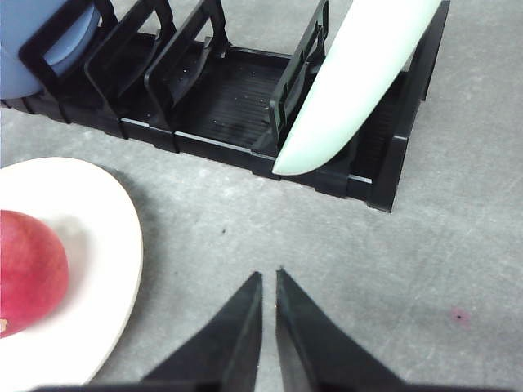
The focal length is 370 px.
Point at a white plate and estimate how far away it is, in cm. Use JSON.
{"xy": [66, 192], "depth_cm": 30.4}
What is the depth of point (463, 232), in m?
0.239
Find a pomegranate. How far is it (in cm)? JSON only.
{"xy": [33, 260], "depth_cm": 22.0}
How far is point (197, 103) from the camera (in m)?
0.321
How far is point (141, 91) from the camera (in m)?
0.332
